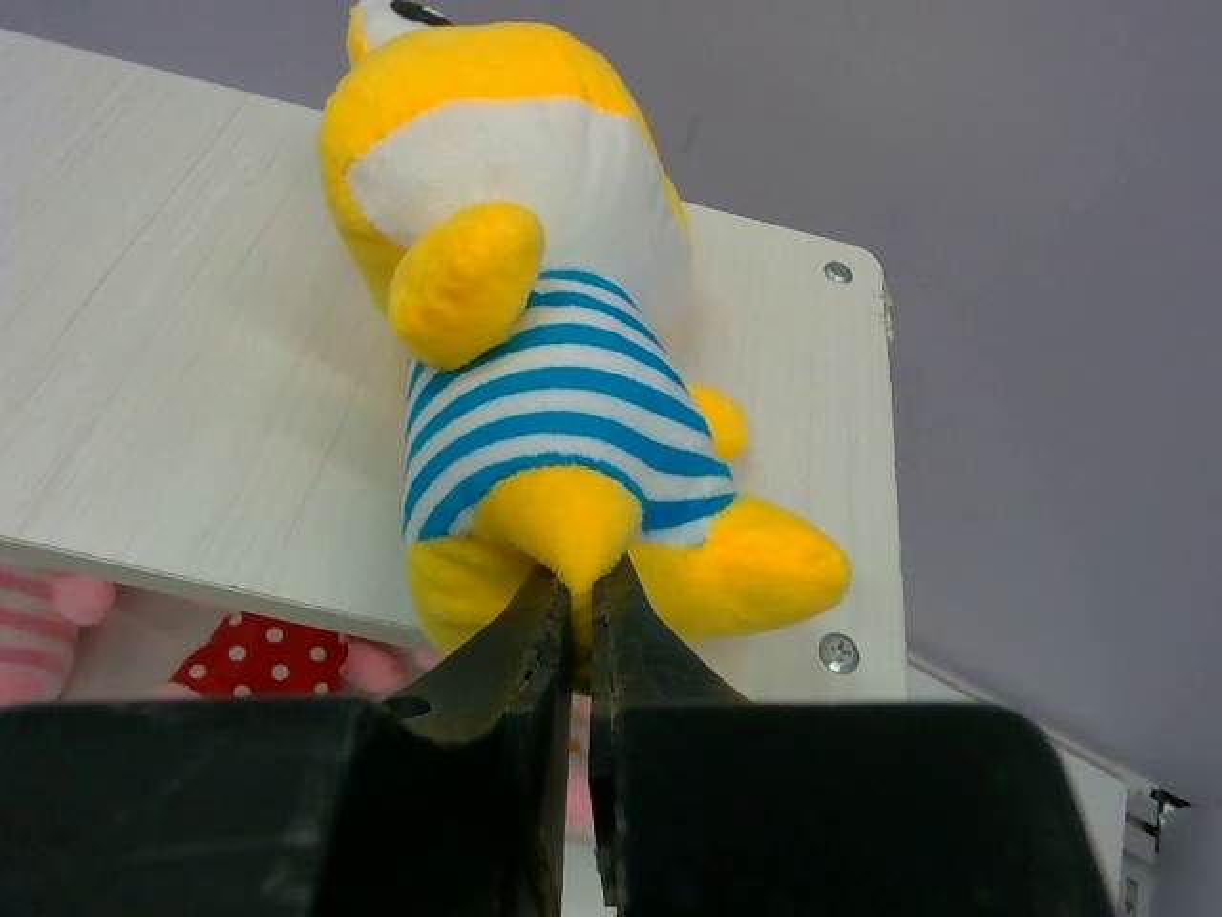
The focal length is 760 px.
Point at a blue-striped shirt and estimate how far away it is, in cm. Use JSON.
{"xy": [583, 390], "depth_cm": 14.9}
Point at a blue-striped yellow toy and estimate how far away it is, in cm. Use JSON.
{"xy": [506, 209], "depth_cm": 14.9}
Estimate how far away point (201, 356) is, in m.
0.22
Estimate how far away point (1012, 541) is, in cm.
47.8
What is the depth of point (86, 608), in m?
0.38
